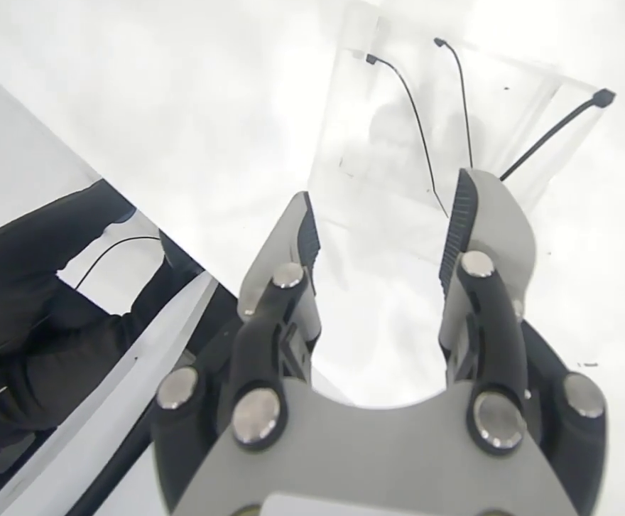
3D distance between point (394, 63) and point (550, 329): 0.194 m.
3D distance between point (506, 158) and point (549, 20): 0.062 m.
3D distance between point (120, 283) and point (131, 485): 1.521 m.
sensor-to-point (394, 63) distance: 0.131 m.
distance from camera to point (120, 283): 1.680 m.
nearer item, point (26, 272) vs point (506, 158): Point (506, 158).
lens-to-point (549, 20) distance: 0.095 m.
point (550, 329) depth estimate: 0.194 m.
